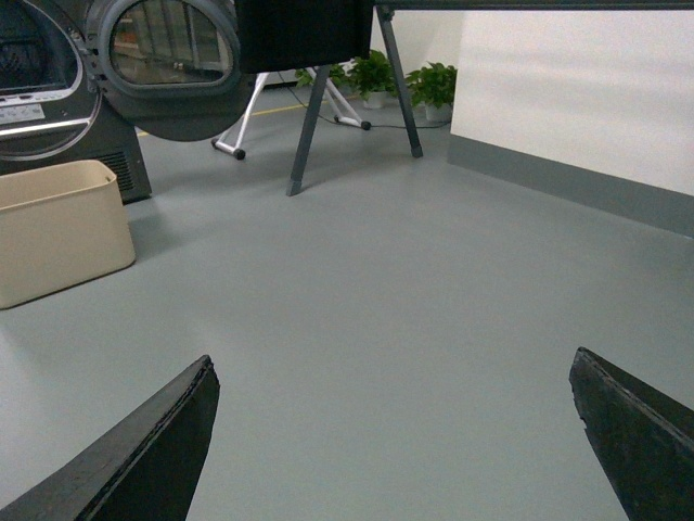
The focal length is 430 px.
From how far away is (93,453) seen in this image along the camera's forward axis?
0.227ft

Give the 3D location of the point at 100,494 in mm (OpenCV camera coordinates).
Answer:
(-36, 33, 62)

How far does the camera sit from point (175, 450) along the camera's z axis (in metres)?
0.080

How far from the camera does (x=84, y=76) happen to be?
4.176 ft

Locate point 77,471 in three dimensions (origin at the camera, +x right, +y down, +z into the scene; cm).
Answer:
(-4.1, 3.2, 6.5)

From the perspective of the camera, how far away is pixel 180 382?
8.7cm

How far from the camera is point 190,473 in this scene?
8.6cm

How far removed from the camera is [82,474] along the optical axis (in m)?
0.065

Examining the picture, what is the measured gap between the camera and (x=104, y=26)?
1194 mm

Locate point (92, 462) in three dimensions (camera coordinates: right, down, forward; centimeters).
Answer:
(-4.0, 3.1, 6.7)

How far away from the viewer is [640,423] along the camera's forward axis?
0.078 meters

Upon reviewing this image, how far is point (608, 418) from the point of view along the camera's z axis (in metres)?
0.086
